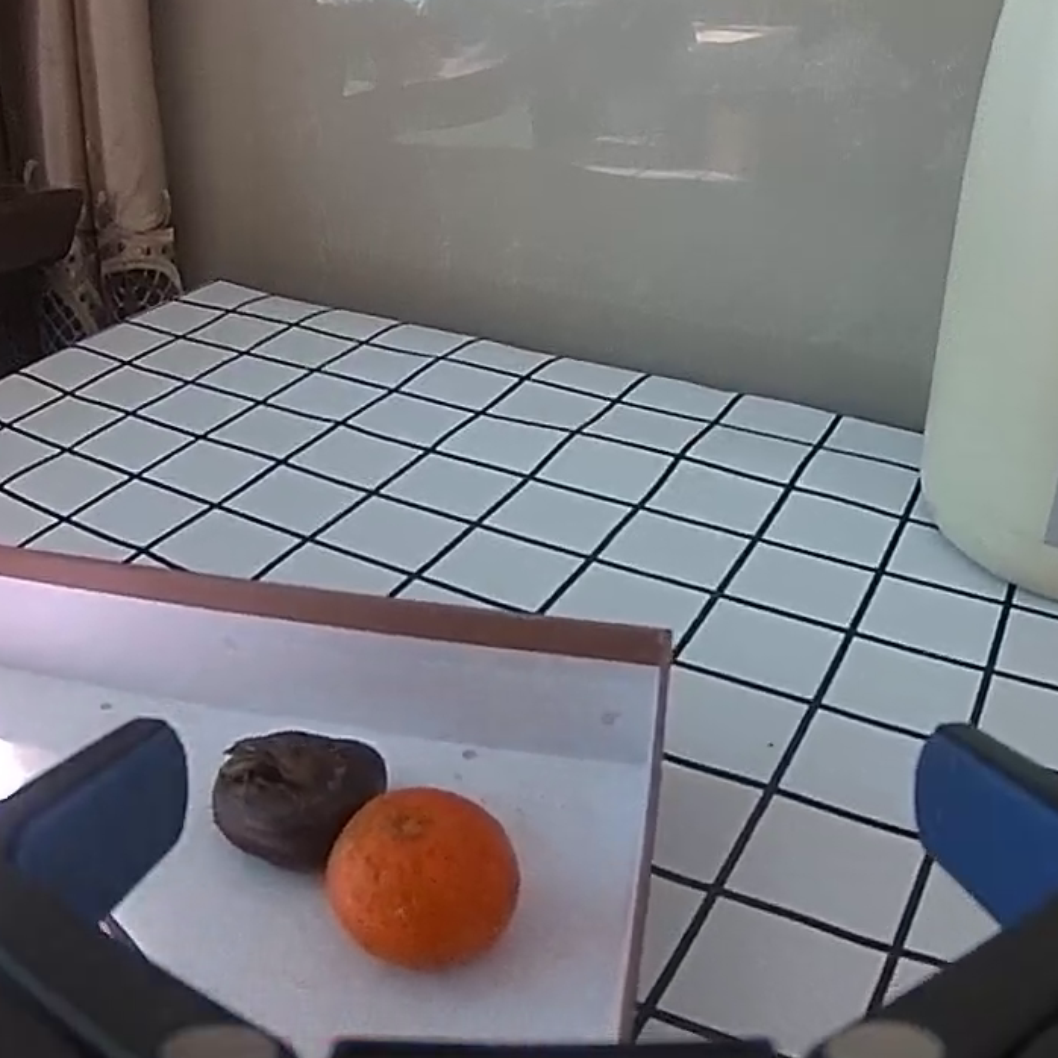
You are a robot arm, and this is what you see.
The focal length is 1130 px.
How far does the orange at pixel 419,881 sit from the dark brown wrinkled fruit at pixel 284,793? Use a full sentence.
As the crow flies, the dark brown wrinkled fruit at pixel 284,793 to the orange at pixel 419,881 is 4.7 cm.

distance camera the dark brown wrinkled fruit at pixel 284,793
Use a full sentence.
The dark brown wrinkled fruit at pixel 284,793 has a depth from the camera of 25.5 cm.

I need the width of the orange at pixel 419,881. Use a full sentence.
The width across the orange at pixel 419,881 works out to 4.1 cm.

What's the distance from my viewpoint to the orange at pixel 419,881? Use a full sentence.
Measured from the camera, the orange at pixel 419,881 is 22.5 cm away.

